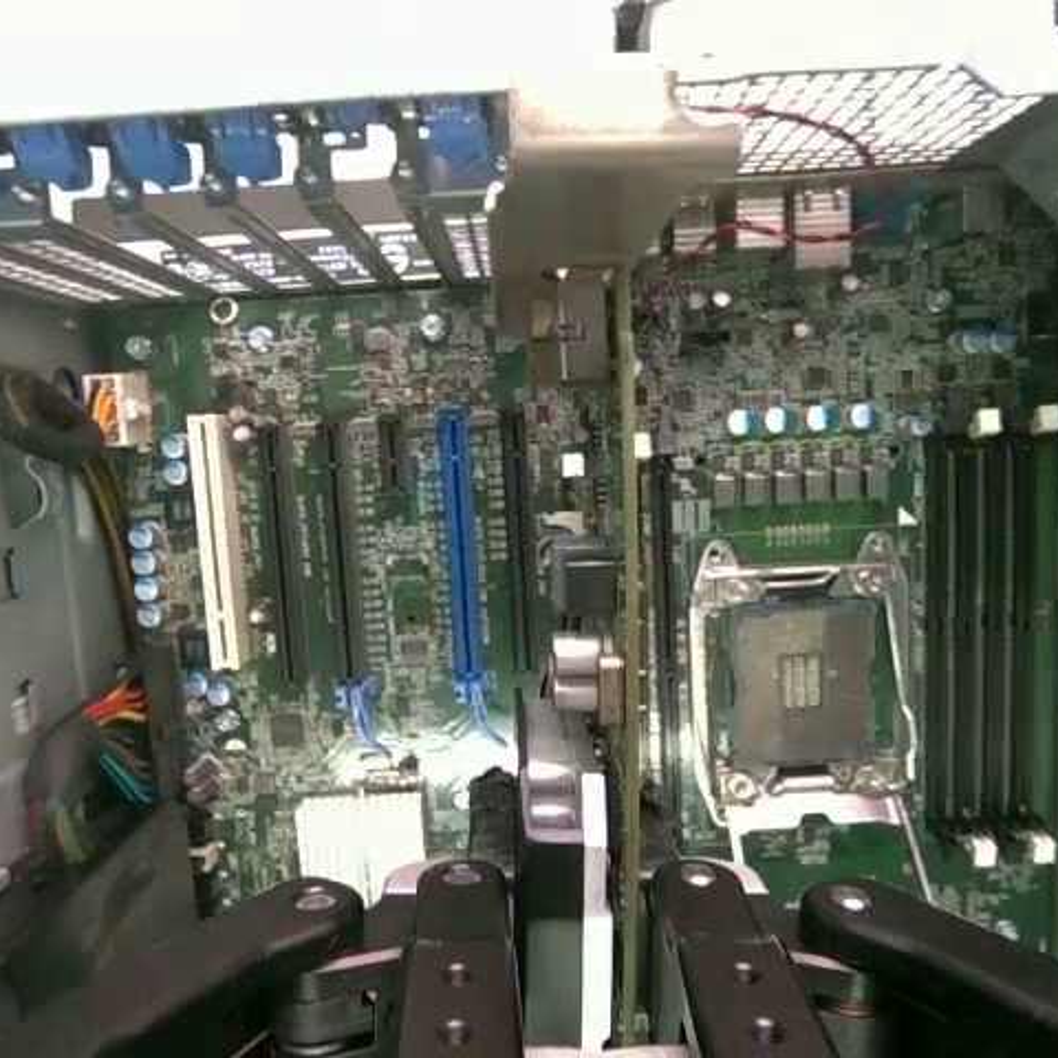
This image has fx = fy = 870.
- I need the width of the CPU socket.
- ~7.5cm
- Checking: how far is the CPU socket from my camera right now?
- ~30.3cm
